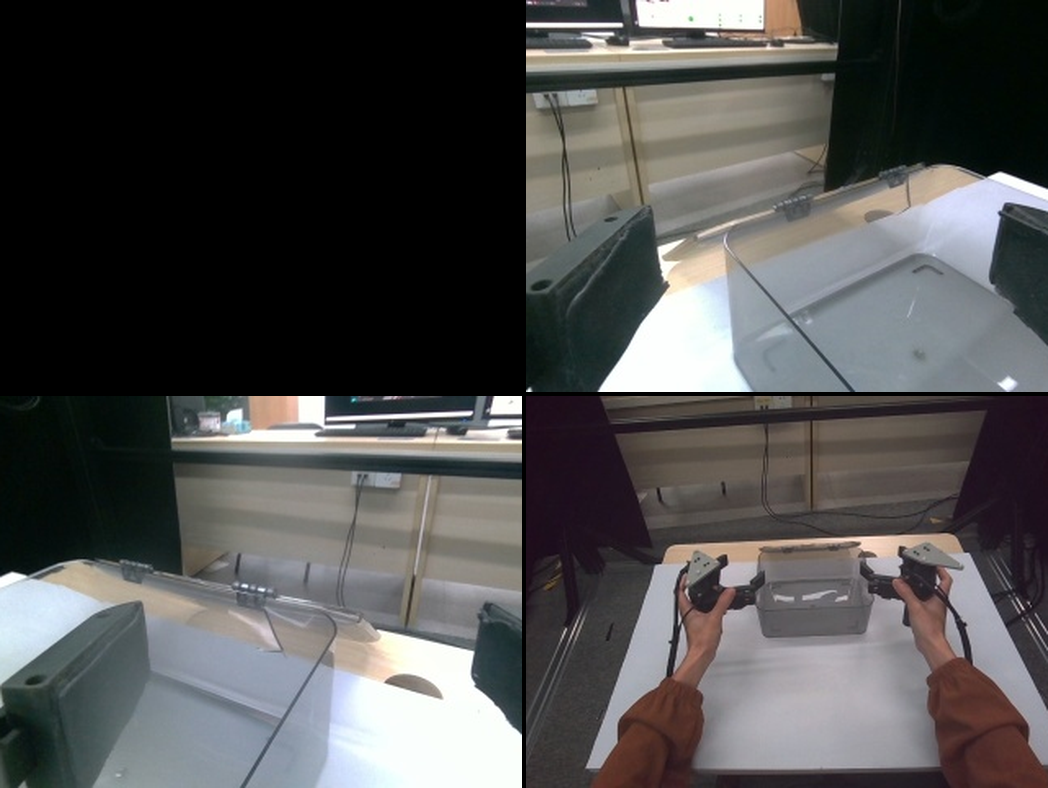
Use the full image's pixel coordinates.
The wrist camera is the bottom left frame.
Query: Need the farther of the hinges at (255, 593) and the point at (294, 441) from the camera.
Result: In this photo, of the hinges at (255, 593) and the point at (294, 441), the more distant one is the point at (294, 441).
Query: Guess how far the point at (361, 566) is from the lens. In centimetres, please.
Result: The distance between the lens and the point at (361, 566) is 142.1 centimetres.
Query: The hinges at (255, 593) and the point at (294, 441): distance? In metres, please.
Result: From the hinges at (255, 593) to the point at (294, 441) it is 1.215 metres.
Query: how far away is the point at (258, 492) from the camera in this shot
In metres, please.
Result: Looking through the camera, the point at (258, 492) is about 1.479 metres away.
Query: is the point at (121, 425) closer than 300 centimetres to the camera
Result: Yes.
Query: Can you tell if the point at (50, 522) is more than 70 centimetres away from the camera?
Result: Yes.
